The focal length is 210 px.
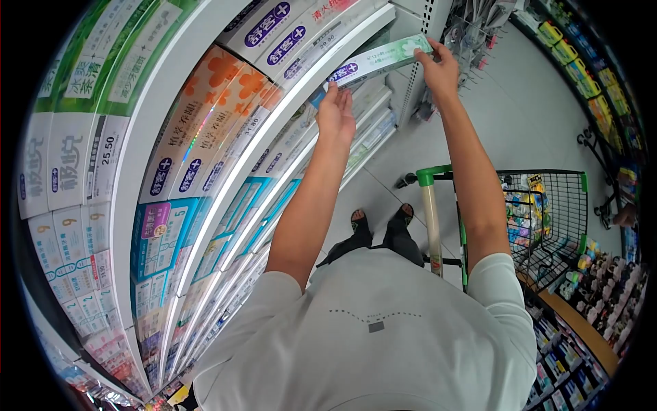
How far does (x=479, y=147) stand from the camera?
26.3 cm

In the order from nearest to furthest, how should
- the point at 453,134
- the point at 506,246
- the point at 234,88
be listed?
the point at 234,88, the point at 506,246, the point at 453,134

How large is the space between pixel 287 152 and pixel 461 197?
0.397 metres

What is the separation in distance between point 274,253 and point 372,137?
0.837 meters

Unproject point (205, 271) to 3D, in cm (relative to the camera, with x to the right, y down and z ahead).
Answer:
(-43.2, 18.7, 57.8)

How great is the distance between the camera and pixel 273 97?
28.9 centimetres

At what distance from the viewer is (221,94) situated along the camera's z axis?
20.3 centimetres

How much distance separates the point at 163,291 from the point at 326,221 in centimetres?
49.2

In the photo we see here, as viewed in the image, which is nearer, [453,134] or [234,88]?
[234,88]

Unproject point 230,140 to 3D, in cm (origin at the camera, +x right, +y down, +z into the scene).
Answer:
(-16.7, -11.7, 28.7)

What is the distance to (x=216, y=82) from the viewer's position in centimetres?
18.2

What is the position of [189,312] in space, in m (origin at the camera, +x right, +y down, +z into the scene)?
(-0.653, 0.433, 0.690)

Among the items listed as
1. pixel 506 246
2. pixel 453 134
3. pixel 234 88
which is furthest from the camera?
pixel 453 134

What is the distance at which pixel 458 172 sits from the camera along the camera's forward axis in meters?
0.299

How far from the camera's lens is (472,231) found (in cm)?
28.5

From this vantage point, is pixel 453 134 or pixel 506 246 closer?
pixel 506 246

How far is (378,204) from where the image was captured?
4.226ft

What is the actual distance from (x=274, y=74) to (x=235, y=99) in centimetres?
7.1

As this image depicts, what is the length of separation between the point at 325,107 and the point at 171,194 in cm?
29.2

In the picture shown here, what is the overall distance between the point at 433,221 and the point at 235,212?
47.0cm

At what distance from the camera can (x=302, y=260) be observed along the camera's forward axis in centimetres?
31.7

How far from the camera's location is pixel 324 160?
0.331 meters
